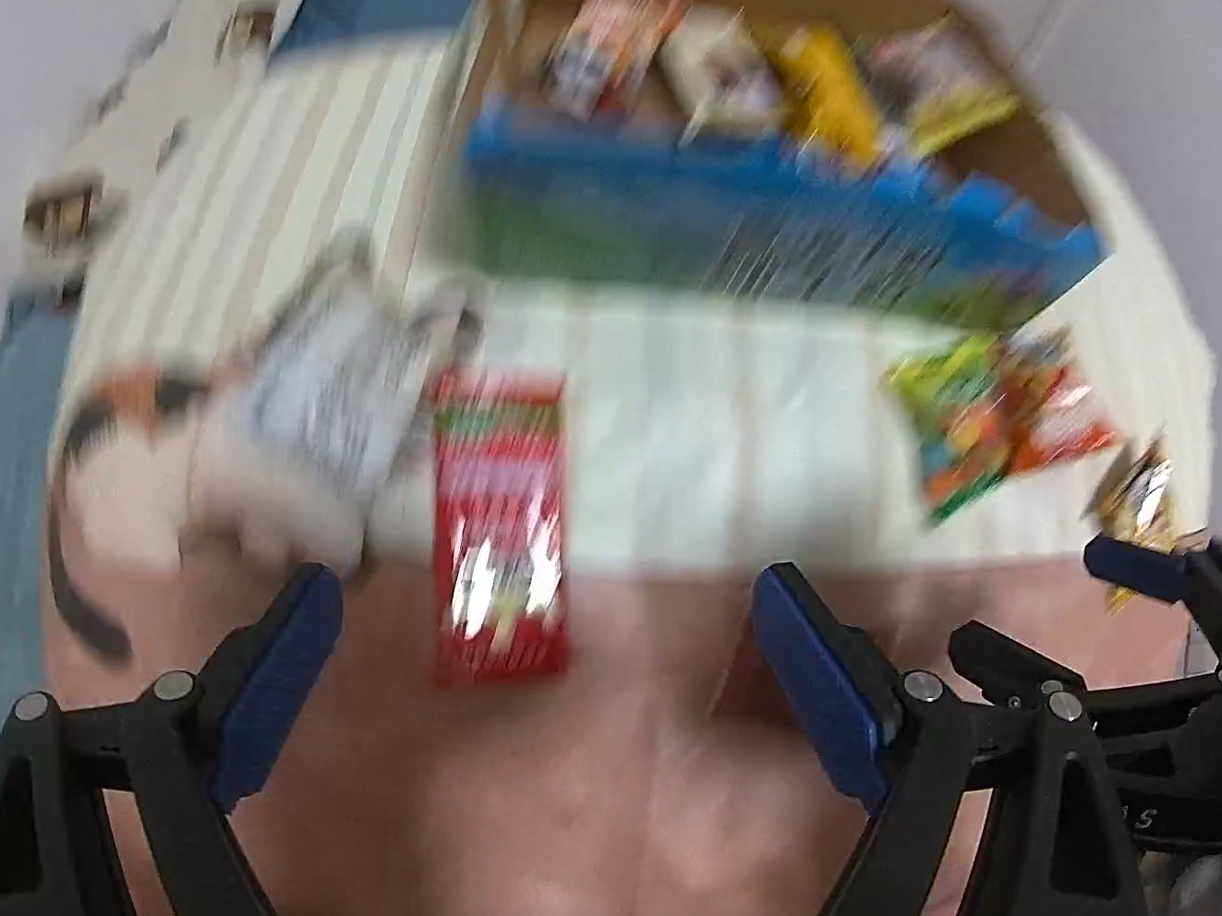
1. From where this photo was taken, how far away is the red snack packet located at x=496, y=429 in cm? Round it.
Roughly 24 cm.
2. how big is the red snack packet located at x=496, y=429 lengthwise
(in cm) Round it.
Roughly 13 cm.
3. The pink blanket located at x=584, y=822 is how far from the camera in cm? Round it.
Roughly 19 cm.
